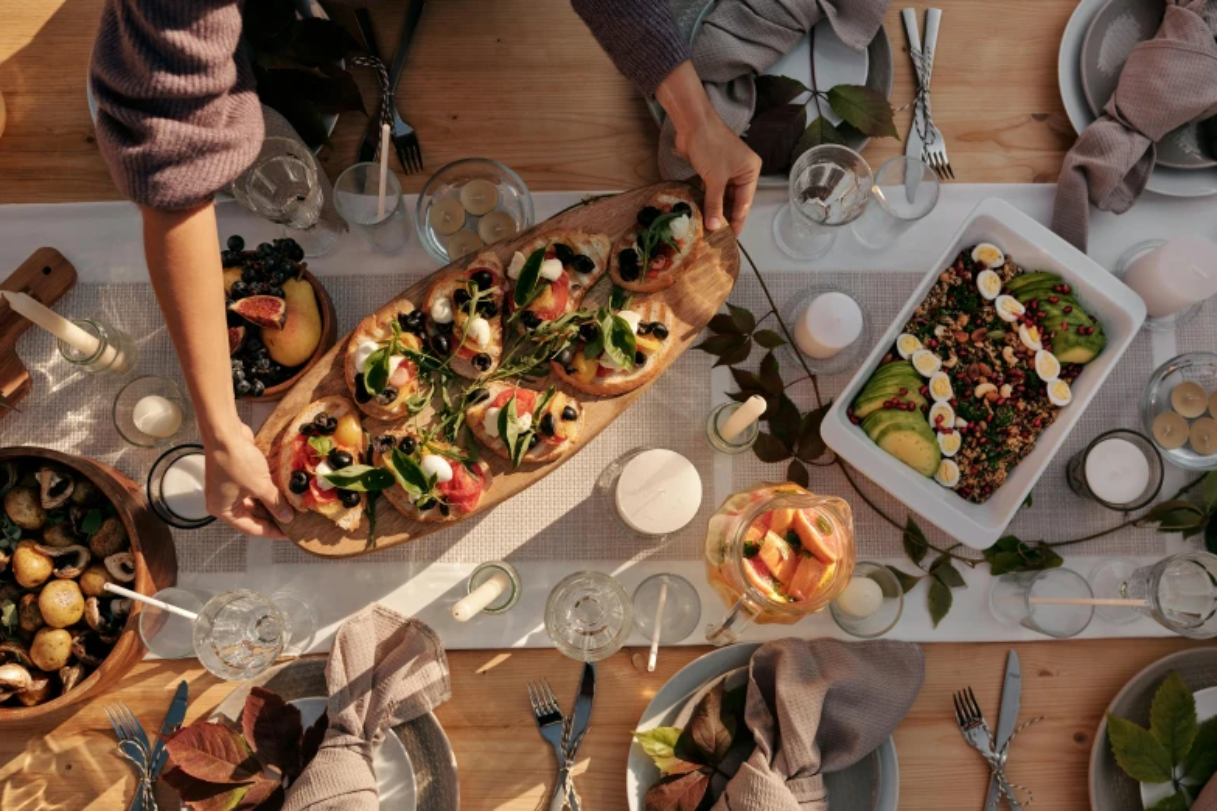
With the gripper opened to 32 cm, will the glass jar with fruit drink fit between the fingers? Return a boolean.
true
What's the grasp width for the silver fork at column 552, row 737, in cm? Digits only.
2.5
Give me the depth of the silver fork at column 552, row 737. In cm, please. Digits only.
102.8
